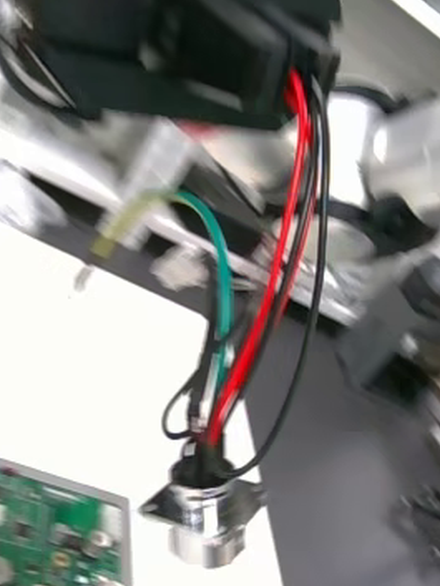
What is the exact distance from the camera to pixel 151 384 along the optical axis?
0.864 metres

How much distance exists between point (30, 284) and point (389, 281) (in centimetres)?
250.2

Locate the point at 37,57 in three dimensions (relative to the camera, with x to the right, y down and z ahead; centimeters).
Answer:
(-6.1, -7.8, 22.9)

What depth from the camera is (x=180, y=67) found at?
25.6cm

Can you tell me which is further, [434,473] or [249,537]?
[434,473]

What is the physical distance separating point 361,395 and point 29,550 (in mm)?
2782

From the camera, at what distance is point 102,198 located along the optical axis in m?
2.452

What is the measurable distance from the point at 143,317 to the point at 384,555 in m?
1.577

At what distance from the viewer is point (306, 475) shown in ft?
7.404

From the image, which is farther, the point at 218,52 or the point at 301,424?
the point at 301,424

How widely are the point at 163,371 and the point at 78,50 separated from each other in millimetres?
700

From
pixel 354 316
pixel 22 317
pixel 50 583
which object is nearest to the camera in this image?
pixel 50 583

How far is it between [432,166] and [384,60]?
271.0cm

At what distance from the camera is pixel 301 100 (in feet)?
0.899

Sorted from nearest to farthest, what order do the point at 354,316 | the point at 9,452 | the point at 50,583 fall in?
the point at 50,583
the point at 9,452
the point at 354,316

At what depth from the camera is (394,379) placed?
307.6 centimetres

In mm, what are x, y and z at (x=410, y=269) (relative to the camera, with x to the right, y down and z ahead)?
(867, -99, 2991)

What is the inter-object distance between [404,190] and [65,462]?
0.421m

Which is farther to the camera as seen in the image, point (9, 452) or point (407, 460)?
point (407, 460)

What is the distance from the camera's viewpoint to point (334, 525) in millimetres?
2116

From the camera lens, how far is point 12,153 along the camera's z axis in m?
2.317

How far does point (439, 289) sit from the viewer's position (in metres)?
2.792

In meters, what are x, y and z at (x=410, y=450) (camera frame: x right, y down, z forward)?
(0.867, 0.718, 2.888)
